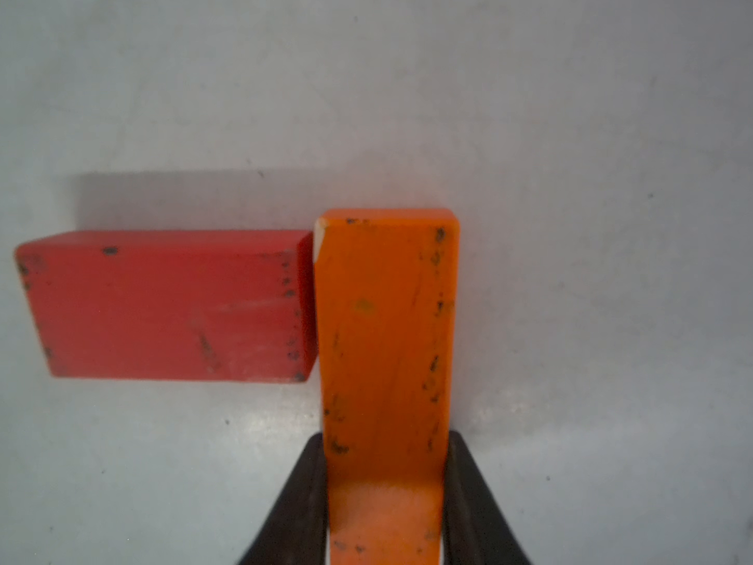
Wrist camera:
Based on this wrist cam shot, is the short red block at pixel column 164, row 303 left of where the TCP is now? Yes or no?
yes
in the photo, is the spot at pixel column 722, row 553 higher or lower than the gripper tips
lower
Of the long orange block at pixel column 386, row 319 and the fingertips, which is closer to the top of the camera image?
the long orange block at pixel column 386, row 319
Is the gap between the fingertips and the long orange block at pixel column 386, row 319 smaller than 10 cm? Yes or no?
yes
